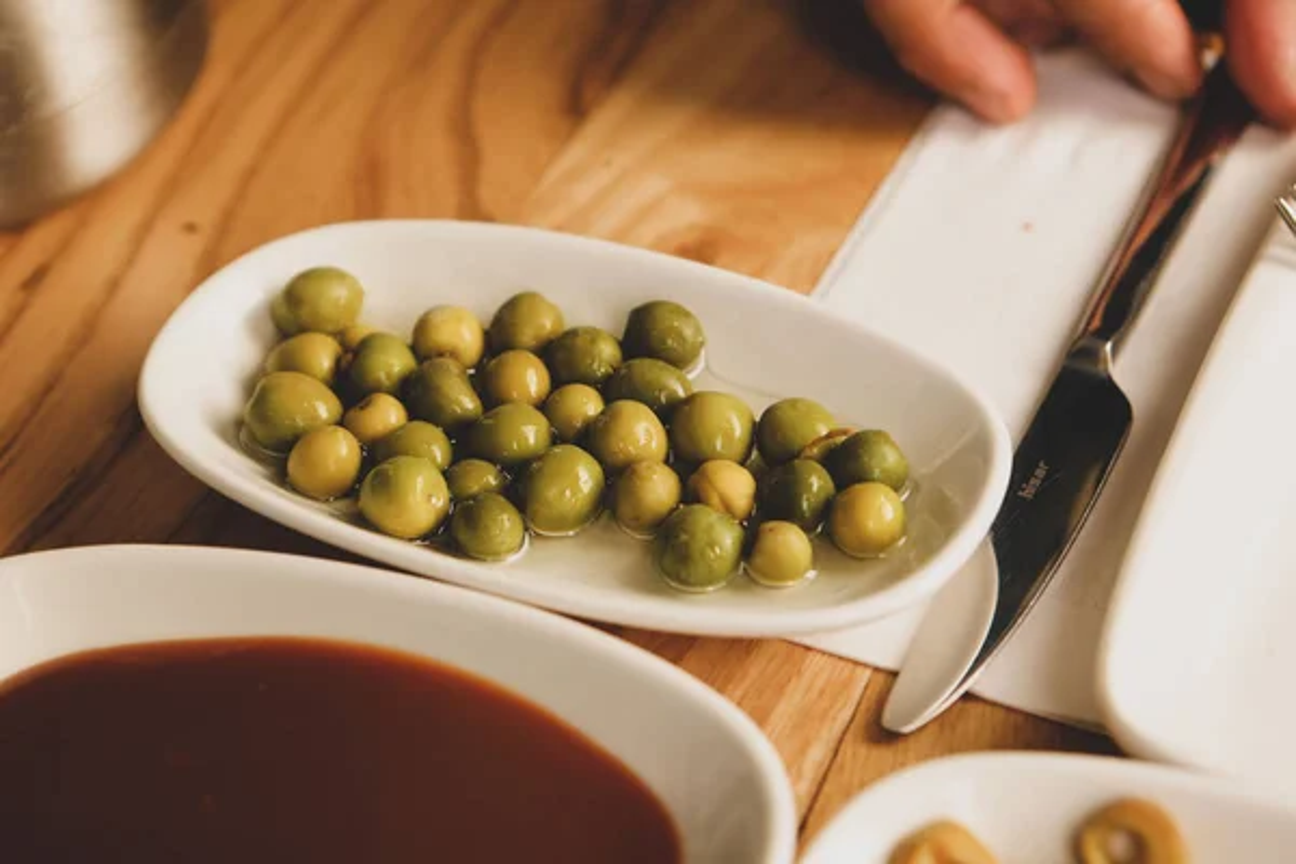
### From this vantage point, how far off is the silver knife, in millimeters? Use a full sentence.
The photo places the silver knife at a depth of 474 millimeters.

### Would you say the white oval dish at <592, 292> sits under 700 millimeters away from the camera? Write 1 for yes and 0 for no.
1

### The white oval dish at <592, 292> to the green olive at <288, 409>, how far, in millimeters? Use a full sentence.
The white oval dish at <592, 292> and the green olive at <288, 409> are 74 millimeters apart.

